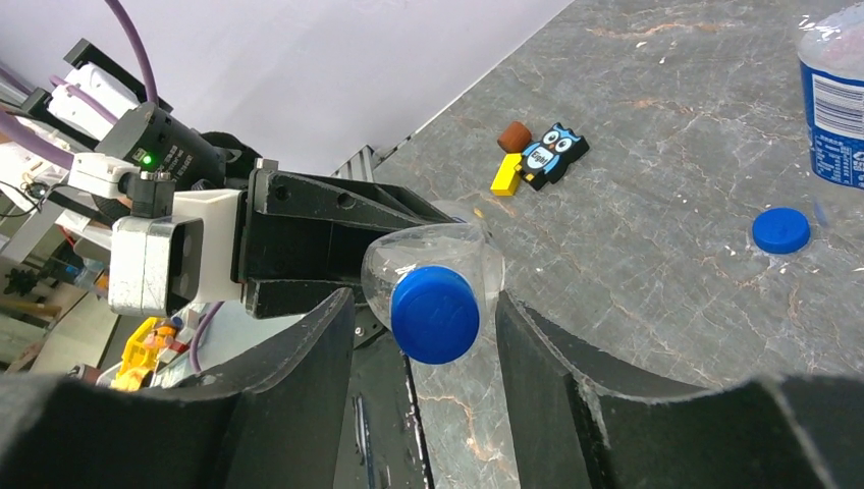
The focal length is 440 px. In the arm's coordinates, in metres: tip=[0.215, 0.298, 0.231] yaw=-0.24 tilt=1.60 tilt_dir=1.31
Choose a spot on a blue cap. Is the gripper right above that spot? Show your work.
Blue cap: pixel (433, 310)
Spot straight below the gripper: (425, 295)
Offset right in the picture ≈ 0.003 m
Offset up in the picture ≈ -0.008 m
Picture right, in the arm's axes = (cos(yaw), sin(yaw)) = (cos(-0.24), sin(-0.24)) = (0.971, -0.238)
Picture up, in the arm's axes = (-sin(yaw), cos(yaw)) = (0.238, 0.971)
Move = offset right · picture right + offset up · picture up = 0.003 · (0.971, -0.238) + (-0.008) · (0.238, 0.971) = (0.001, -0.008) m
New position = tip + move = (0.215, 0.298) + (0.001, -0.008) = (0.216, 0.290) m
Distance to move = √(0.001² + (-0.008)²) = 0.008 m
Lined up (within 0.02 m)? 0.008 < 0.02, so yes
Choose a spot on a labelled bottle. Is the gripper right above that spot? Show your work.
Labelled bottle: pixel (424, 274)
Spot straight below the gripper: (425, 295)
Offset right in the picture ≈ 0.003 m
Offset up in the picture ≈ 0.004 m
Picture right, in the arm's axes = (cos(yaw), sin(yaw)) = (cos(-0.24), sin(-0.24)) = (0.971, -0.238)
Picture up, in the arm's axes = (-sin(yaw), cos(yaw)) = (0.238, 0.971)
Move = offset right · picture right + offset up · picture up = 0.003 · (0.971, -0.238) + 0.004 · (0.238, 0.971) = (0.004, 0.003) m
New position = tip + move = (0.215, 0.298) + (0.004, 0.003) = (0.219, 0.301) m
Distance to move = √(0.004² + 0.003²) = 0.005 m
Lined up (within 0.02 m)? 0.005 < 0.02, so yes
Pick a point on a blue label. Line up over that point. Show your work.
Blue label: pixel (832, 92)
Spot straight below the gripper: (425, 295)
Offset right in the picture ≈ 0.158 m
Offset up in the picture ≈ 0.090 m
Picture right, in the arm's axes = (cos(yaw), sin(yaw)) = (cos(-0.24), sin(-0.24)) = (0.971, -0.238)
Picture up, in the arm's axes = (-sin(yaw), cos(yaw)) = (0.238, 0.971)
Move = offset right · picture right + offset up · picture up = 0.158 · (0.971, -0.238) + 0.090 · (0.238, 0.971) = (0.175, 0.050) m
New position = tip + move = (0.215, 0.298) + (0.175, 0.050) = (0.390, 0.348) m
Distance to move = √(0.175² + 0.050²) = 0.182 m
Lined up to begin with (within 0.02 m)? 0.182 ≥ 0.02, so no
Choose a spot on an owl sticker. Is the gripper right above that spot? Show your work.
Owl sticker: pixel (559, 148)
Spot straight below the gripper: (425, 295)
Offset right in the picture ≈ 0.022 m
Offset up in the picture ≈ 0.284 m
Picture right, in the arm's axes = (cos(yaw), sin(yaw)) = (cos(-0.24), sin(-0.24)) = (0.971, -0.238)
Picture up, in the arm's axes = (-sin(yaw), cos(yaw)) = (0.238, 0.971)
Move = offset right · picture right + offset up · picture up = 0.022 · (0.971, -0.238) + 0.284 · (0.238, 0.971) = (0.089, 0.271) m
New position = tip + move = (0.215, 0.298) + (0.089, 0.271) = (0.304, 0.569) m
Distance to move = √(0.089² + 0.271²) = 0.285 m
Lined up (within 0.02 m)? 0.285 ≥ 0.02, so no
